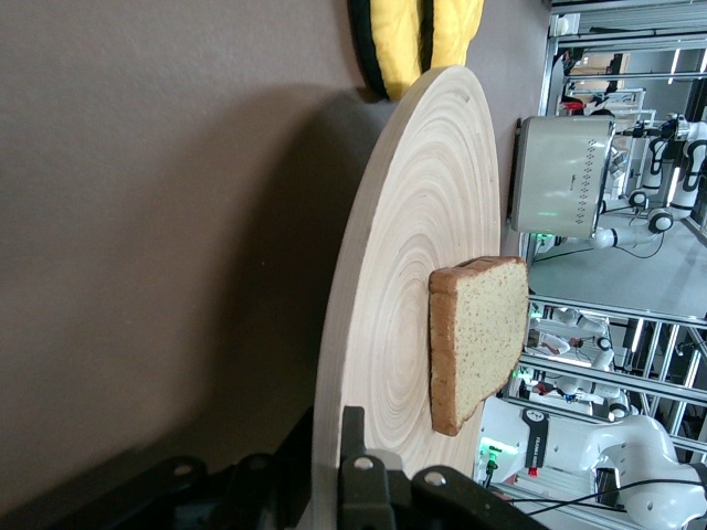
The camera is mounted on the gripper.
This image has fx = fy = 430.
Question: Which of the spot at pixel (x=303, y=28) and the brown table near (x=166, y=221) is at the greater distance from the camera?
Answer: Between the spot at pixel (x=303, y=28) and the brown table near (x=166, y=221), the more distant from the lens is the spot at pixel (x=303, y=28).

Question: From the camera, how far is the spot at pixel (x=155, y=327)? In inches, please.
Answer: By my estimate, the spot at pixel (x=155, y=327) is 4.7 in from the camera.

Question: If you measured straight from the spot at pixel (x=306, y=274) to the brown table near (x=166, y=221) with a ruler, what would you get? In inches, please.
Answer: A straight line from the spot at pixel (x=306, y=274) to the brown table near (x=166, y=221) would be 3.1 in long.

Question: What depth does the camera see the spot at pixel (x=623, y=508) at? In inches, please.
Answer: Seen from the camera, the spot at pixel (x=623, y=508) lies at a depth of 32.5 in.

